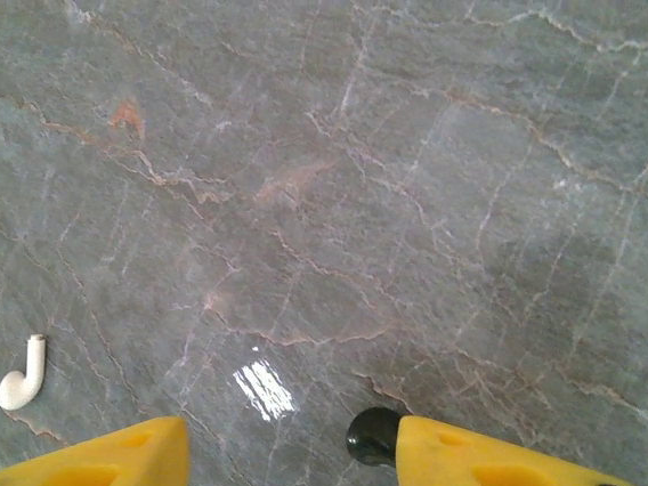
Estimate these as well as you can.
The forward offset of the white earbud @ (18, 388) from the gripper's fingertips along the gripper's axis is 7.5 centimetres.
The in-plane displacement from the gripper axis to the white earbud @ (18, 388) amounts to 11.3 centimetres to the left and 5.2 centimetres down.
